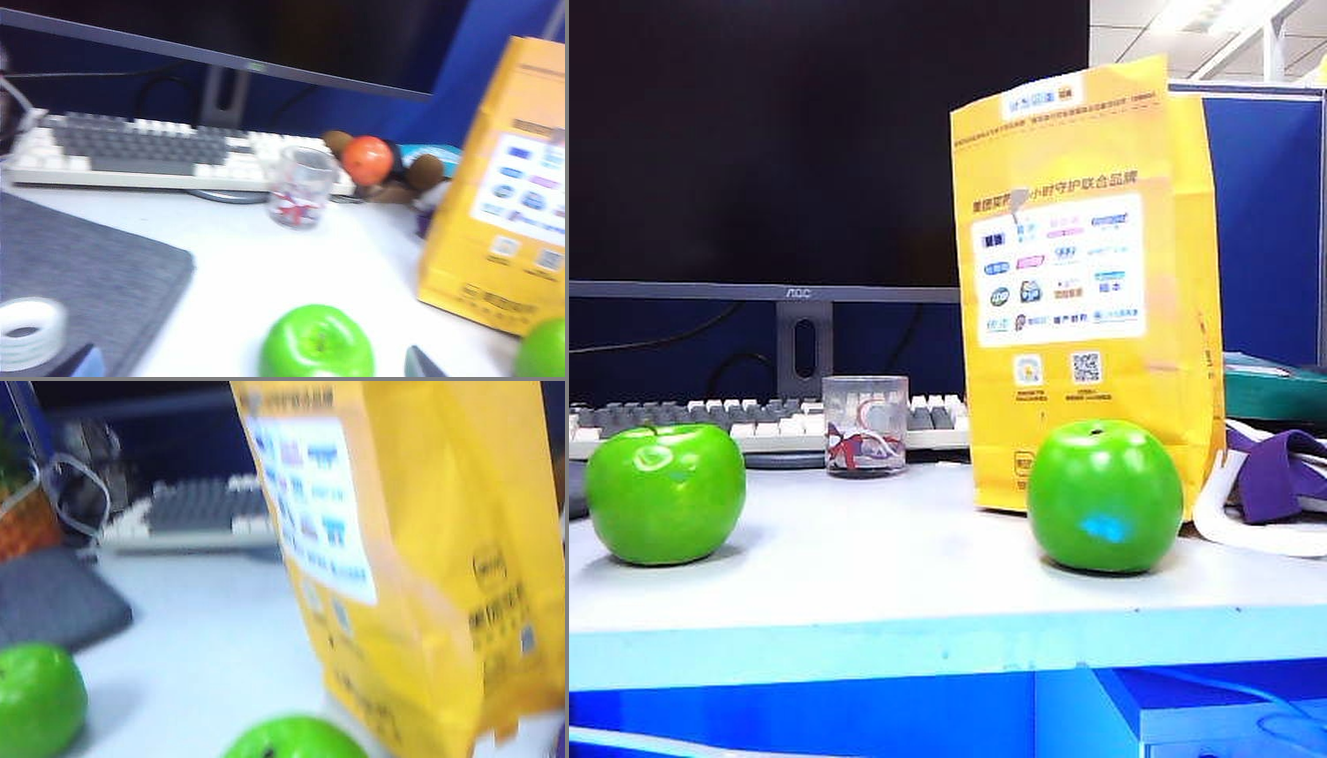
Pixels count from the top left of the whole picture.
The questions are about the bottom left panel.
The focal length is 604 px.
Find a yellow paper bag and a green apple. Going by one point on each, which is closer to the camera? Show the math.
Yellow paper bag: pixel (398, 491), depth ≈ 25.6 cm
Green apple: pixel (16, 702), depth ≈ 38.1 cm
Compare the depths: 25.6 < 38.1
Answer: yellow paper bag
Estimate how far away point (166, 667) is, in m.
0.50
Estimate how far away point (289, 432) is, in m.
0.29
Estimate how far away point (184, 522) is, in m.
0.72
